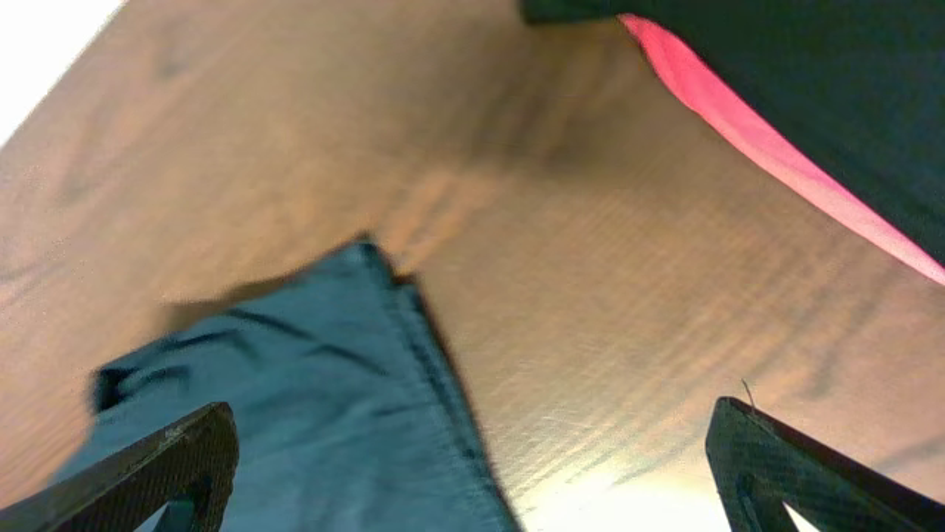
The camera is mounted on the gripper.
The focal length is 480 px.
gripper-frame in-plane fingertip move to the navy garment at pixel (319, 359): 3.6 inches to the left, 4.1 inches down
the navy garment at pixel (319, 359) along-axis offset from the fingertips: 6.7 inches
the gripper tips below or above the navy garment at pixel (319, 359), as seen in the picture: below
